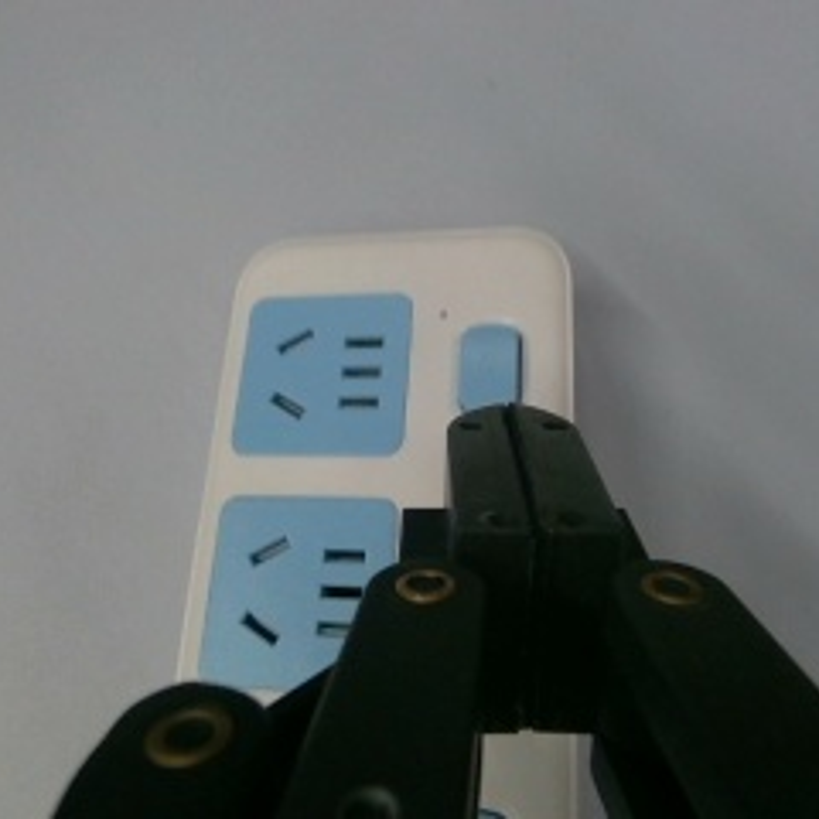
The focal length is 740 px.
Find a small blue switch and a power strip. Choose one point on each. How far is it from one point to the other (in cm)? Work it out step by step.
Small blue switch: pixel (493, 339), depth ≈ 14.2 cm
Power strip: pixel (400, 329), depth ≈ 14.7 cm
Gap in the image plane ≈ 1.8 cm
Depth gap = 14.7 − 14.2 = 0.5 cm
Distance = √(gap in the image plane² + depth gap²) = √(1.8² + 0.5²) = 1.9 cm
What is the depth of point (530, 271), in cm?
14.7
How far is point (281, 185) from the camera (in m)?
0.201
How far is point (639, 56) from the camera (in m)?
0.195
